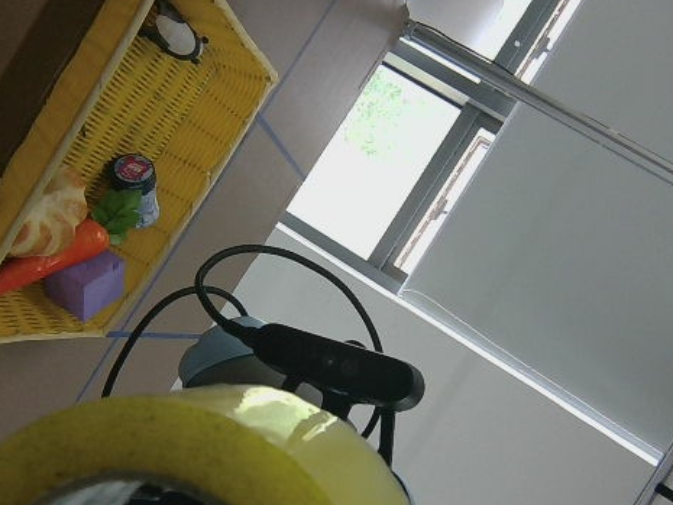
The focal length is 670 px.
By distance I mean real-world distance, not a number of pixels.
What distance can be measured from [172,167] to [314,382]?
0.56 metres

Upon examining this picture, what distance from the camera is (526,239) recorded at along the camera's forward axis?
254.3 centimetres

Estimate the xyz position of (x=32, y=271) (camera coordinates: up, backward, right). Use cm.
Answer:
(-1.9, -67.5, -30.4)

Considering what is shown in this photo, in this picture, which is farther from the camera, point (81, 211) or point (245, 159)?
point (245, 159)

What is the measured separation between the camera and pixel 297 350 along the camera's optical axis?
13.09 inches

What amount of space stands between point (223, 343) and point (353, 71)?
3.153ft

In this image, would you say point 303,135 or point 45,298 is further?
point 303,135

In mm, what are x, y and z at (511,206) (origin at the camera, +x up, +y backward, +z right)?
(176, -2571, 669)

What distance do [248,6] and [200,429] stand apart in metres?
0.78

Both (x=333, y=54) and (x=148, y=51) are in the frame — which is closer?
(x=148, y=51)

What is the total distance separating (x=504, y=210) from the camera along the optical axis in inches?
101.29

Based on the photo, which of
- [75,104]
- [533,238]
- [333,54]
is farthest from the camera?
[533,238]

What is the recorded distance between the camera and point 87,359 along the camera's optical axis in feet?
3.27

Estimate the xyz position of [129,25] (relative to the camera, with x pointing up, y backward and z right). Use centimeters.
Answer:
(18.6, -56.2, -17.0)

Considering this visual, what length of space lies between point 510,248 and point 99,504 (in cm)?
247.1

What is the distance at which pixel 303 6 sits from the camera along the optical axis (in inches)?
38.26

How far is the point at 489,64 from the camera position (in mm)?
1394

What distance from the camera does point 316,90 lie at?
1.21m

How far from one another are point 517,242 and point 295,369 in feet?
7.63

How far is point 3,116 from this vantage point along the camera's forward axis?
578mm

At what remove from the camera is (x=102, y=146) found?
72.2 centimetres

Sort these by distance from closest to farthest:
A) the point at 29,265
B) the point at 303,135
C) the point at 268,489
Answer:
the point at 268,489
the point at 29,265
the point at 303,135

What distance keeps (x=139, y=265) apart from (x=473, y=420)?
184.1cm
